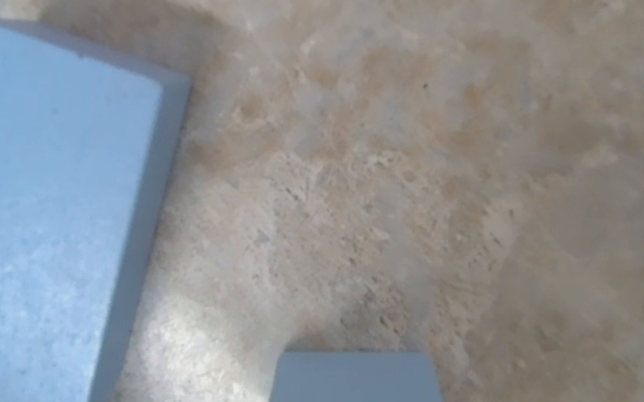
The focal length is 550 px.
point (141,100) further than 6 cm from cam Yes
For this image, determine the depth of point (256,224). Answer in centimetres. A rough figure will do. 11 cm
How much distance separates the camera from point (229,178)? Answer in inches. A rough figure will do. 4 in
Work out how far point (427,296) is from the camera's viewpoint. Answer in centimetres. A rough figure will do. 11 cm
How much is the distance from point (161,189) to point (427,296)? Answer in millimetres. 54 mm
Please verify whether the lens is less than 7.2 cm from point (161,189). No
